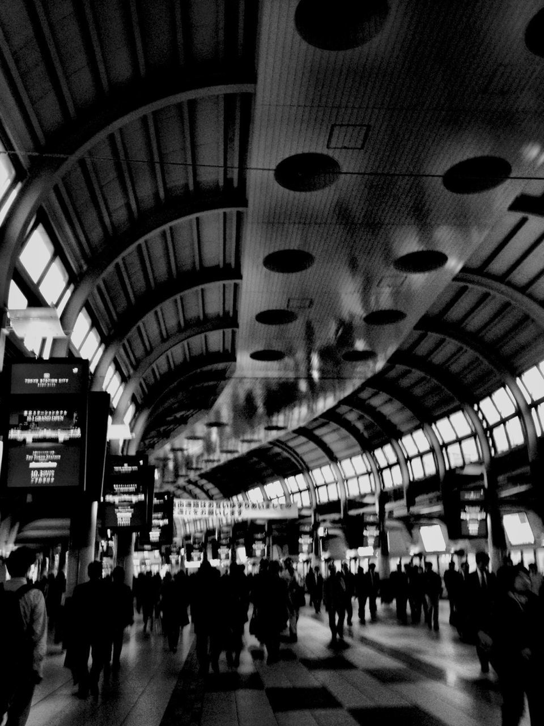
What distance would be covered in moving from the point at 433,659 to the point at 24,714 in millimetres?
9995

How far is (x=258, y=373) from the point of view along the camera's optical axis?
28469mm

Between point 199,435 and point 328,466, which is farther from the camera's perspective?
point 328,466

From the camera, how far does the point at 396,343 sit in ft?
85.8

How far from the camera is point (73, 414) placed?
11.9m

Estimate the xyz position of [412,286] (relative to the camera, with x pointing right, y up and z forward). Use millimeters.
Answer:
(4081, 2225, 20625)

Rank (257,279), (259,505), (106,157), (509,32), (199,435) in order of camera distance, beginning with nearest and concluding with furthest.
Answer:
1. (509,32)
2. (106,157)
3. (257,279)
4. (199,435)
5. (259,505)

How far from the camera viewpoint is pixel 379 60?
10922mm

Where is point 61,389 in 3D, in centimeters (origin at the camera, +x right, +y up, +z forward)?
(-353, -44, 1193)

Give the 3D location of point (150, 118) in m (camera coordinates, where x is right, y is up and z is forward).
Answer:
(-2.39, 4.81, 14.00)

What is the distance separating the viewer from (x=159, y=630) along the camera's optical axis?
2502 centimetres

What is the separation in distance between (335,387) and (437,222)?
15.8 m

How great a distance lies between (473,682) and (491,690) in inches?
36.0

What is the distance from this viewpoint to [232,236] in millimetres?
20297

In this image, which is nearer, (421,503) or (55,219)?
(55,219)

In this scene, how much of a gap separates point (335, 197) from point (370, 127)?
2.65 meters

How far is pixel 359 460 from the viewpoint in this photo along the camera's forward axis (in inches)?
2016

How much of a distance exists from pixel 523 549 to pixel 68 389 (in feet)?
88.8

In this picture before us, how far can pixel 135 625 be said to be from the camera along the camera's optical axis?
27.8m

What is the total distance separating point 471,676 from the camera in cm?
1212

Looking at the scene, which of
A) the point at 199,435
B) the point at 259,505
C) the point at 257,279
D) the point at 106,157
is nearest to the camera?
the point at 106,157

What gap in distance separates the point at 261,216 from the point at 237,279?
587 cm
